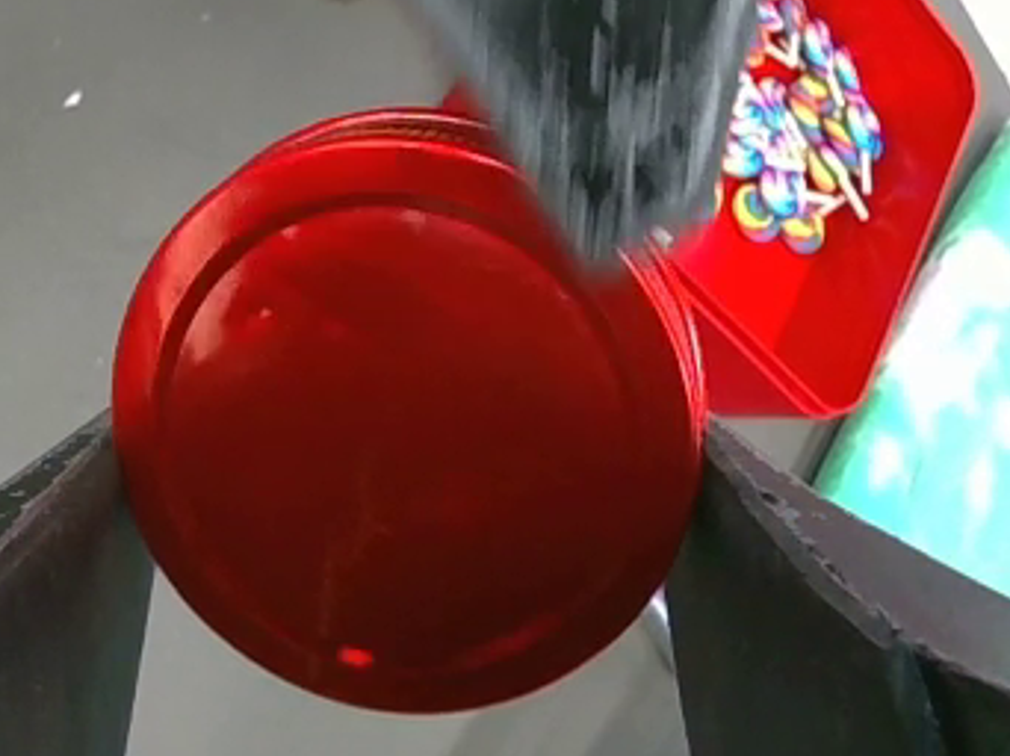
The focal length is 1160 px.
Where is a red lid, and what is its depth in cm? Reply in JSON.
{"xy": [406, 438], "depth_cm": 11.8}
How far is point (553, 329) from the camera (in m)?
0.112
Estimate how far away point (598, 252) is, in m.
0.104
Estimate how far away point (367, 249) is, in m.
0.114
